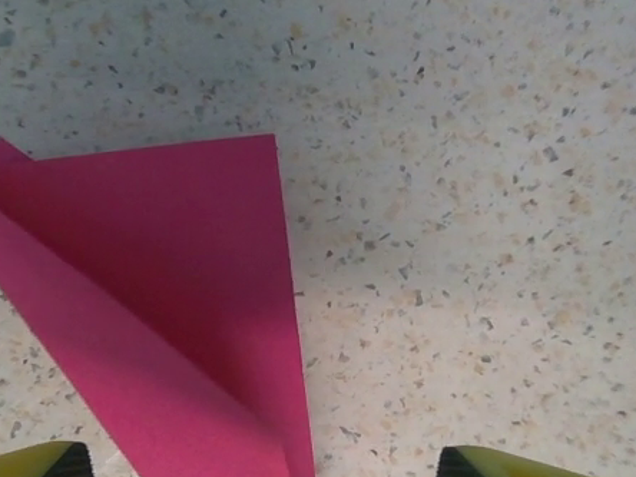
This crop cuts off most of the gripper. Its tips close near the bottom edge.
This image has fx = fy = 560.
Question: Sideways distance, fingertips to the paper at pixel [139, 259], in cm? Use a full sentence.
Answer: To line the gripper up with the paper at pixel [139, 259], it needs to move 3.1 cm left.

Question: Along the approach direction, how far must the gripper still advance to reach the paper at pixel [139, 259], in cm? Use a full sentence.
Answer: The fingertips would draw level with the paper at pixel [139, 259] after a forward move of 5.5 cm.

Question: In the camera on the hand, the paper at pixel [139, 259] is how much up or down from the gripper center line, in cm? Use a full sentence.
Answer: To line the gripper up with the paper at pixel [139, 259] in its own frame, it must move 1.1 cm up.

